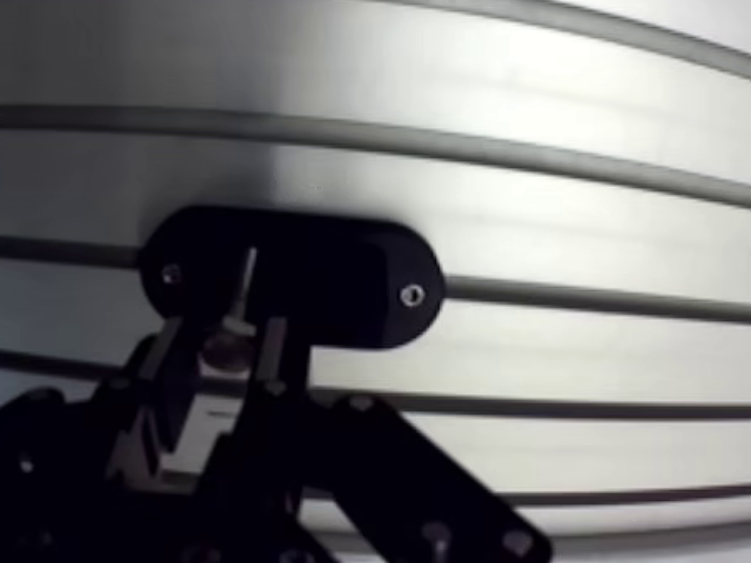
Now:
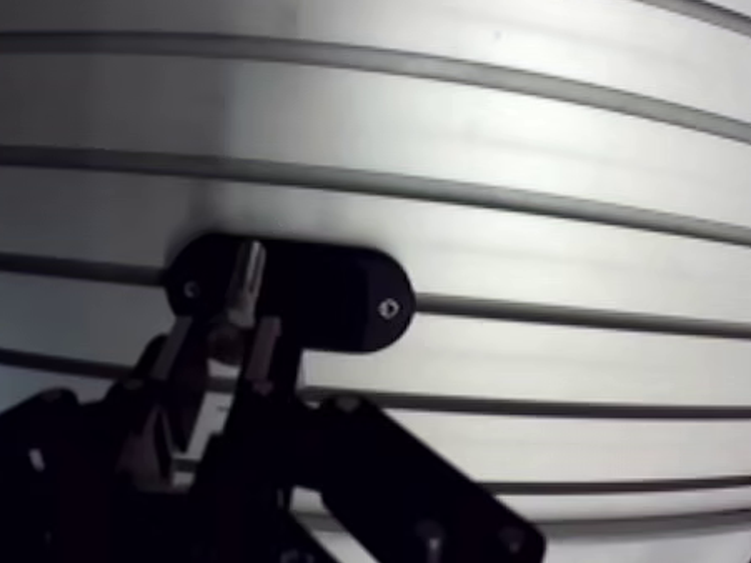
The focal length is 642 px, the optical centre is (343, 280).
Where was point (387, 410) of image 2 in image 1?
[405, 413]
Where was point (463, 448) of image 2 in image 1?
[496, 456]
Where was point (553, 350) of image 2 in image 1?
[603, 342]
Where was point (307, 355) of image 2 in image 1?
[316, 352]
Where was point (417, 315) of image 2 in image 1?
[446, 303]
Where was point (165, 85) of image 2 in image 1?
[139, 24]
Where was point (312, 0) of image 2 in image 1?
out of view
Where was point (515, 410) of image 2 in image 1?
[556, 411]
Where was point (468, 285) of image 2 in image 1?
[508, 265]
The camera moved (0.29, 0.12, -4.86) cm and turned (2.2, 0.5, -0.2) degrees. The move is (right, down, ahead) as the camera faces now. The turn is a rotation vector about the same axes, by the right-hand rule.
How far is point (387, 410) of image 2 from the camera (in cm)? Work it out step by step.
Same point in image 1: (405, 413)
Lens distortion: small
Corrected for the turn = (405, 413) rotated by (-2.2, -0.5, 0.2) degrees = (399, 439)
Disparity in y = 439 - 410 = 29 px
Pixels from centre = 439 - 280 = 159 px
Depth = (focal length * move down - pixels from centre * move ahead) / disparity = (642 * 0.12 - 159 * (-4.86)) / 29 = (77.04 - (-772.74)) / 29 = 849.78 / 29 = 29.3 cm
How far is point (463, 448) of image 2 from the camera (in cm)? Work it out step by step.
Same point in image 1: (496, 456)
Lens distortion: too large to triangulate
Depth: about 30.6 cm
